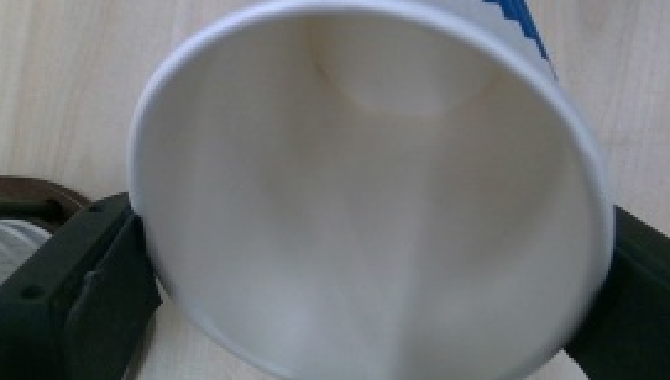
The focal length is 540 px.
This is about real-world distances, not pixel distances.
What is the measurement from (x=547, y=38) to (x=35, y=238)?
0.198m

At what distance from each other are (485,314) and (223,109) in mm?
57

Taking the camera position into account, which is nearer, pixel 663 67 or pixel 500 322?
pixel 500 322

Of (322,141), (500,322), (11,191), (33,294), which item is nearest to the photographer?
(33,294)

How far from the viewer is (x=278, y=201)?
110 mm

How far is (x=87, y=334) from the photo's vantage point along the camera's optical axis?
0.068 m

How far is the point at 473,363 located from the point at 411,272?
22 millimetres

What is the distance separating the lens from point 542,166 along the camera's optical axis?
0.090 metres

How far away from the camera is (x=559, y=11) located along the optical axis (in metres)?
0.208

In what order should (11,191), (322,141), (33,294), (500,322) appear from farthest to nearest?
1. (11,191)
2. (322,141)
3. (500,322)
4. (33,294)

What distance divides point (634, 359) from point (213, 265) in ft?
0.212

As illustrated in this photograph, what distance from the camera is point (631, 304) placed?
7.4 cm

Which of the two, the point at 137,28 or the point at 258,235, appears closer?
the point at 258,235

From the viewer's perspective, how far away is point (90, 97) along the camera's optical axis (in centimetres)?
20.3

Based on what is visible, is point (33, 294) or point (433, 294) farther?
point (433, 294)

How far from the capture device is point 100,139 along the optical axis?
202 millimetres

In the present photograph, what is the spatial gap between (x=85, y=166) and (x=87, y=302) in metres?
0.151

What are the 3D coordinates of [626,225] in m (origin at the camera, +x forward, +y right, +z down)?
(0.078, 0.041, 0.005)

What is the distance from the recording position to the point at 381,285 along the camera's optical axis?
4.07 inches

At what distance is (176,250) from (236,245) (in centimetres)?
1.2

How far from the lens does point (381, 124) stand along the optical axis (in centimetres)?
14.3

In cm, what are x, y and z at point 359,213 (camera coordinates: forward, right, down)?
(11.9, 0.5, 0.5)

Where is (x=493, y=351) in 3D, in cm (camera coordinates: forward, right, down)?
(8.7, 2.5, 2.6)
